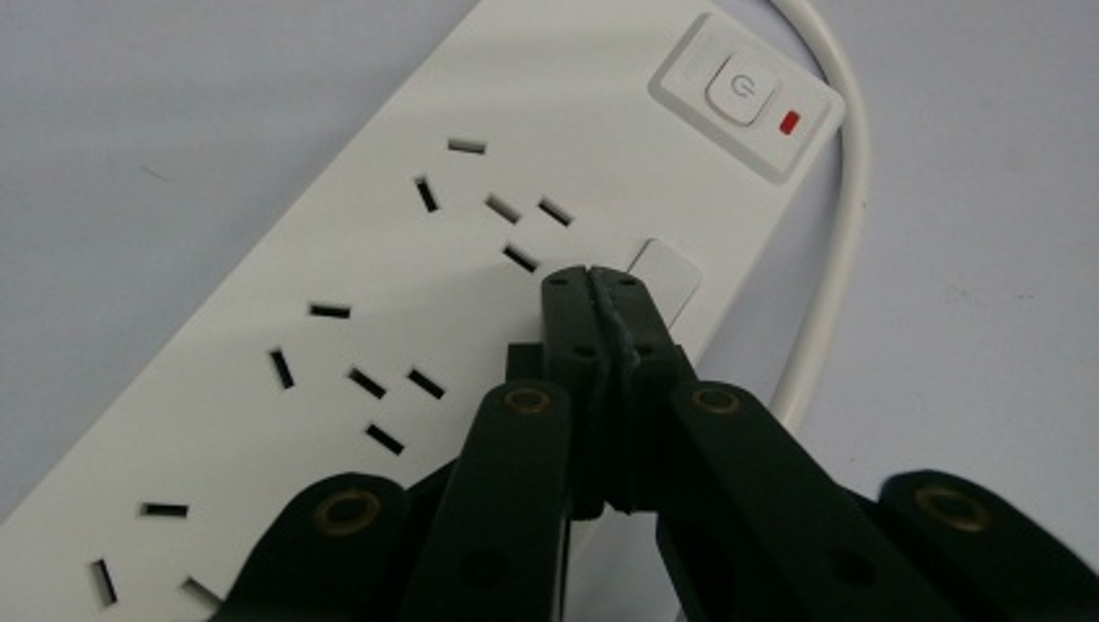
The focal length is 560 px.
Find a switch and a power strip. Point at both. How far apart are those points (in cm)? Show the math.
Switch: at (742, 86), depth ≈ 13.0 cm
Power strip: at (579, 143), depth ≈ 12.3 cm
Difference across the image ≈ 4.1 cm
Depth difference = 13.0 - 12.3 = 0.7 cm
Total distance = √(difference across the image² + depth difference²) = √(4.1² + 0.7²) = 4.2 cm
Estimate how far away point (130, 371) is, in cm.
12.2
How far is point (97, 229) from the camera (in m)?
0.127
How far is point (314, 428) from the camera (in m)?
0.103
